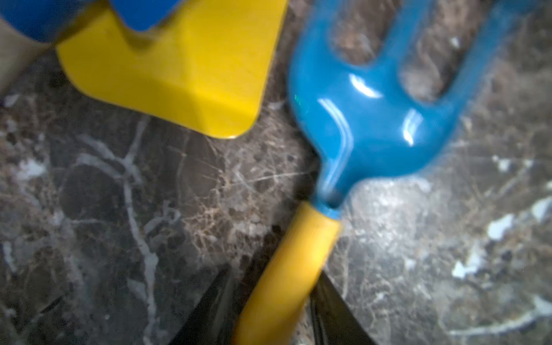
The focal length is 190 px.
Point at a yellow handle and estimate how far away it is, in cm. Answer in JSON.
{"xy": [273, 309], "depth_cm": 7.6}
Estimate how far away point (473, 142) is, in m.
0.09
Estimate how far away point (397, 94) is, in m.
0.08
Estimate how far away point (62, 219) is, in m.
0.10
